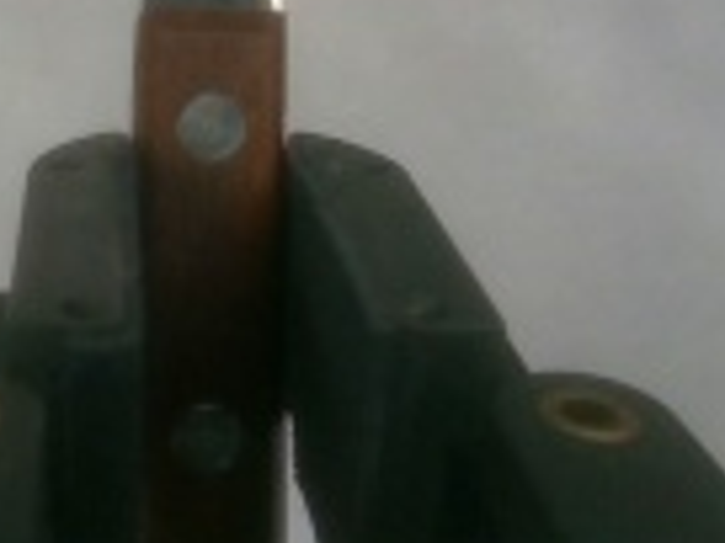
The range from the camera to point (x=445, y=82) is 19.4 cm.
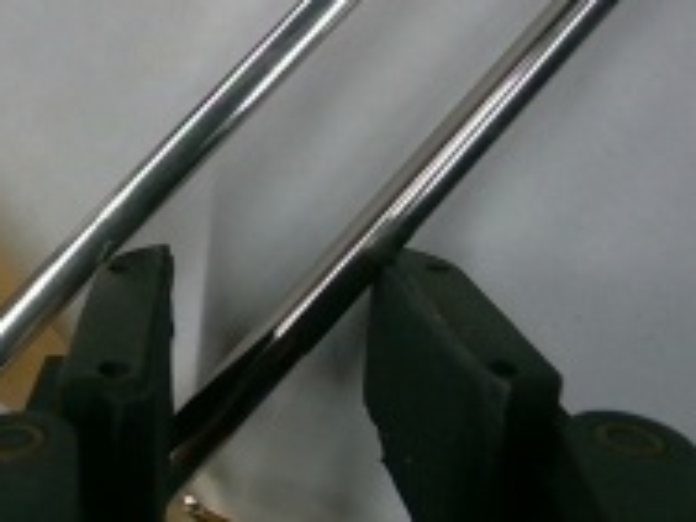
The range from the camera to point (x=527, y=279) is 11.3 cm.
